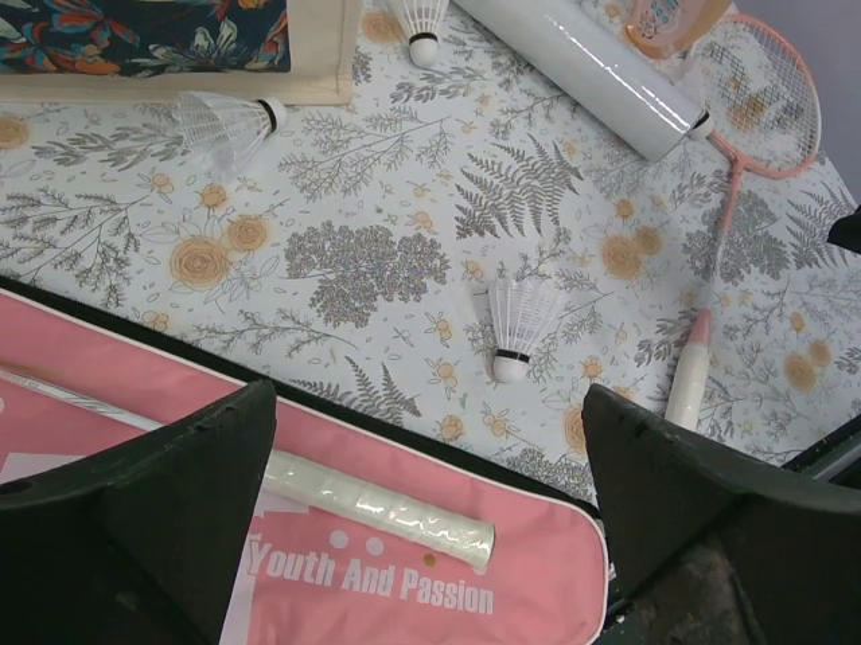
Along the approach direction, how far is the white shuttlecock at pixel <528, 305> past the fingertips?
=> approximately 18.8 centimeters
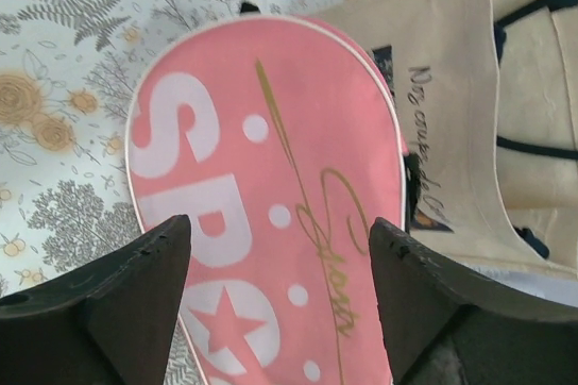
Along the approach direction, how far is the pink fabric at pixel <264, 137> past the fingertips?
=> approximately 11.2 centimeters
